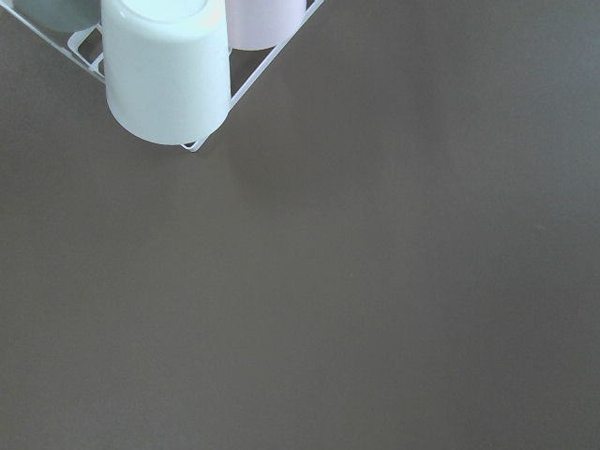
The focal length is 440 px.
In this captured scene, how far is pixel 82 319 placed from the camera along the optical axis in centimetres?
36.7

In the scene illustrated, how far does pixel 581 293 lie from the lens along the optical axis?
1.216ft

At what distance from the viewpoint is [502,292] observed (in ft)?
1.21

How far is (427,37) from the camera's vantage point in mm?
364

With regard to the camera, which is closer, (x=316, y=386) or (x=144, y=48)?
(x=144, y=48)

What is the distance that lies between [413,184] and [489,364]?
0.17 meters

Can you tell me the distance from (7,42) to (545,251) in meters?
0.48

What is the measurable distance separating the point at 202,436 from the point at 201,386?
4.3 centimetres

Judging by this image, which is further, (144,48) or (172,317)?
(172,317)

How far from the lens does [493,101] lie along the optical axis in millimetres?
366

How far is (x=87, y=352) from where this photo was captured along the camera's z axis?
0.37 meters

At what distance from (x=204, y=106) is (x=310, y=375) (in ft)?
0.78

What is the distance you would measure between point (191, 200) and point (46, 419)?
0.22m

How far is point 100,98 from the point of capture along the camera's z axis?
0.36m

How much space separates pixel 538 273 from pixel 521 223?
0.04 meters

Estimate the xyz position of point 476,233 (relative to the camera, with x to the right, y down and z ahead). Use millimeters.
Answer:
(149, 5, 368)

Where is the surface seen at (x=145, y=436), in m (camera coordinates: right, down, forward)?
(-0.131, 0.178, 0.370)

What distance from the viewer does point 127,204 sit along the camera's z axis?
365 millimetres

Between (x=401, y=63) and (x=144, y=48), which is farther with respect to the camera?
(x=401, y=63)

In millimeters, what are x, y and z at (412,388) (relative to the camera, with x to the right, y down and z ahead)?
(95, 137, 371)

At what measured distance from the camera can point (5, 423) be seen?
1.210 feet
